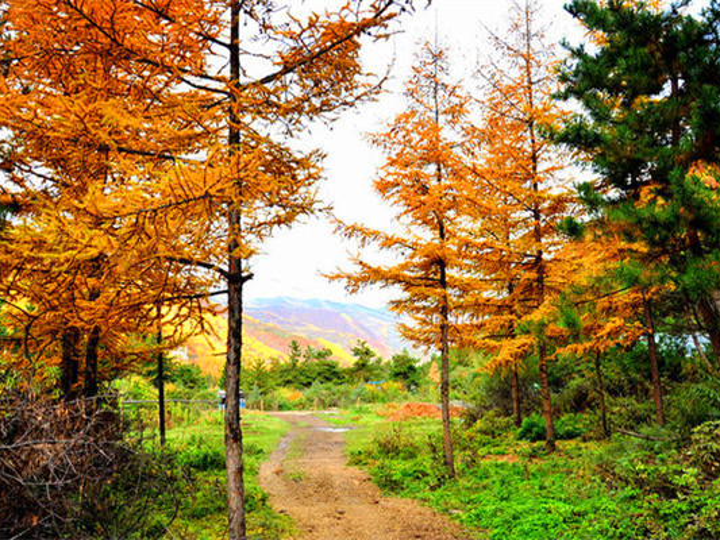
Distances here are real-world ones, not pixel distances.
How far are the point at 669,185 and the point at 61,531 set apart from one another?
815 cm

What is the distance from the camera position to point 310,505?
27.3 feet

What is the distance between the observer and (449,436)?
942 centimetres

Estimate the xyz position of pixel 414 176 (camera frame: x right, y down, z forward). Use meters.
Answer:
(1.22, -2.11, 9.79)

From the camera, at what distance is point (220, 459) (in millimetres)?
10739

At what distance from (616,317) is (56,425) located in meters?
10.1

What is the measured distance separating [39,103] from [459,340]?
8987 mm

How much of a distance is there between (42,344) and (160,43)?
473 cm

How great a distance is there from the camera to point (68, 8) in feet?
15.5

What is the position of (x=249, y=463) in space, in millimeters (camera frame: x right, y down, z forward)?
(-2939, 5164, 11703)

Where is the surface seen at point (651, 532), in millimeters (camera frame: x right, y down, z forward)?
(3420, 3078, 5004)

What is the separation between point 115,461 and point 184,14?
16.7 feet

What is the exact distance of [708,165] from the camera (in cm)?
600

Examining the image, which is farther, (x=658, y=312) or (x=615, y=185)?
(x=658, y=312)

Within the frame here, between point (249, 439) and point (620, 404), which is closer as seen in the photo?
point (620, 404)

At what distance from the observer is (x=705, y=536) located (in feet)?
15.3

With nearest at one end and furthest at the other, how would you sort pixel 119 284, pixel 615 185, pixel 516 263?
pixel 119 284 → pixel 615 185 → pixel 516 263

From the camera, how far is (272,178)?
4982mm

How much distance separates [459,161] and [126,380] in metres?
14.6

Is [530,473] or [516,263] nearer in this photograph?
[530,473]

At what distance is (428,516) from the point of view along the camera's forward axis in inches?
293

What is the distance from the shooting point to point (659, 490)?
5919mm

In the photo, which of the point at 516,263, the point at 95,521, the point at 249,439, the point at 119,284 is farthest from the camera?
the point at 249,439
